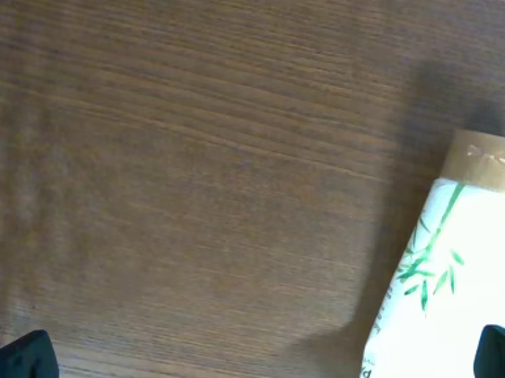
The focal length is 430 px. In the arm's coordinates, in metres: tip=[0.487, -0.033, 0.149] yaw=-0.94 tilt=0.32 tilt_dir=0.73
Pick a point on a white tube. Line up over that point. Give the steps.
White tube: at (461, 265)
Going straight down, the gripper lands at: (276, 220)
Error right in the image ≈ 0.092 m
Error up in the image ≈ -0.013 m
Image right, in the arm's axes = (cos(yaw), sin(yaw)) = (cos(-0.94), sin(-0.94)) = (0.590, -0.808)
Image up, in the arm's axes = (-sin(yaw), cos(yaw)) = (0.808, 0.590)
Move = error right × image right + error up × image up = 0.092 × (0.590, -0.808) + (-0.013) × (0.808, 0.590) = (0.044, -0.082) m
New position = tip + move = (0.487, -0.033) + (0.044, -0.082) = (0.531, -0.115) m
Length of the move = √(0.044² + (-0.082)²) = 0.093 m
Already lined up (within 0.02 m)? 0.093 ≥ 0.02, so no
